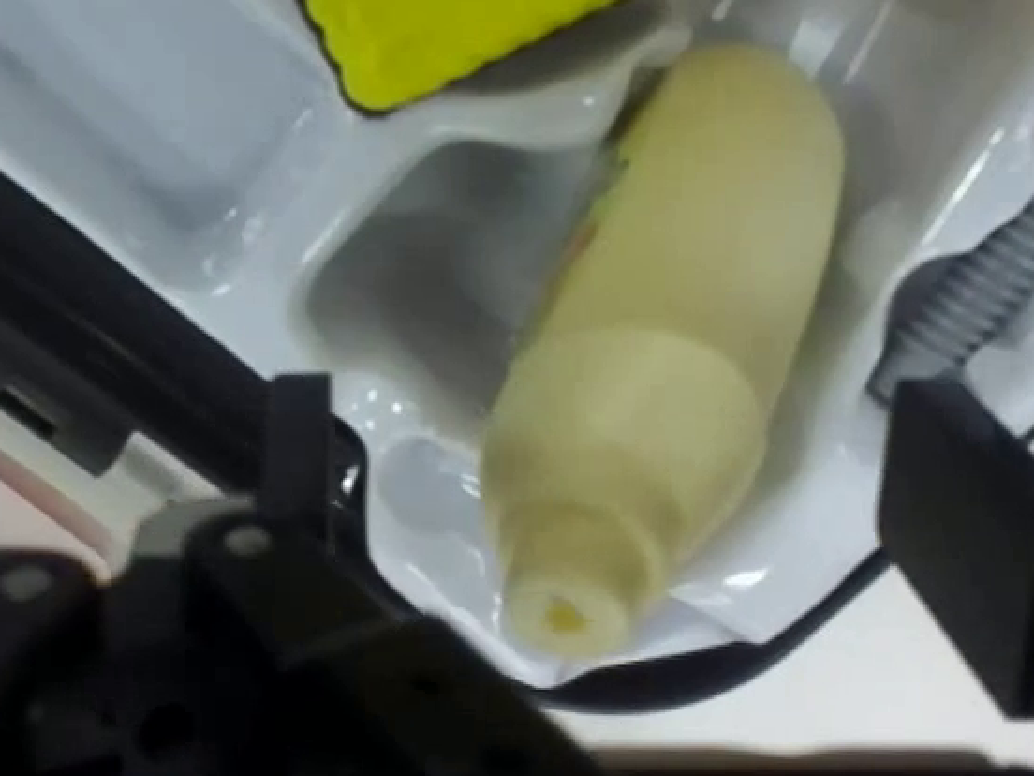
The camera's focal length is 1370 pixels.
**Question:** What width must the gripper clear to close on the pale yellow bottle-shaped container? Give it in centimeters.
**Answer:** Approx. 2.9 cm

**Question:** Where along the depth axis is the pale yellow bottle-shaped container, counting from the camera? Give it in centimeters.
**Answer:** Approx. 15.7 cm

